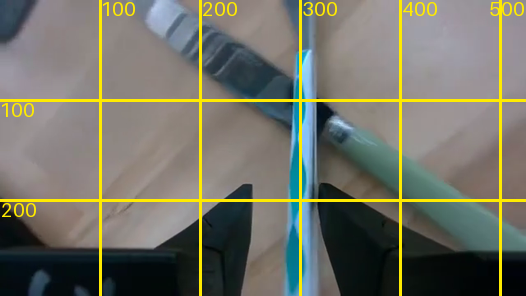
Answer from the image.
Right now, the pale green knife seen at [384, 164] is 0.04 metres from the gripper tips.
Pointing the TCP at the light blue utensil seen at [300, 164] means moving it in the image up.
